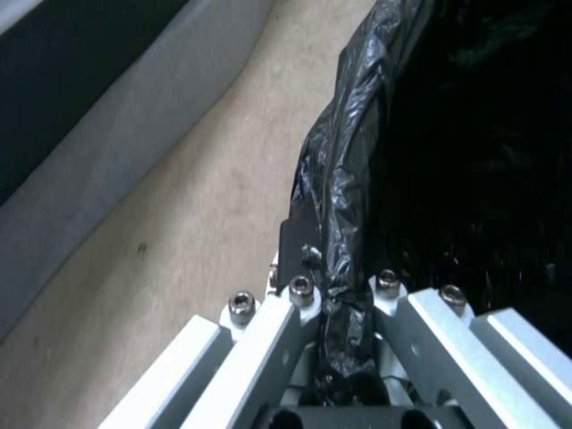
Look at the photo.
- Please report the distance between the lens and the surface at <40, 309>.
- The photo places the surface at <40, 309> at a depth of 54.6 centimetres.
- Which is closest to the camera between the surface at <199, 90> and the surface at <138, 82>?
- Of the surface at <199, 90> and the surface at <138, 82>, the shallower in depth is the surface at <138, 82>.
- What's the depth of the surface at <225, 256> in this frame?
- The z-distance from the camera to the surface at <225, 256> is 51.6 centimetres.
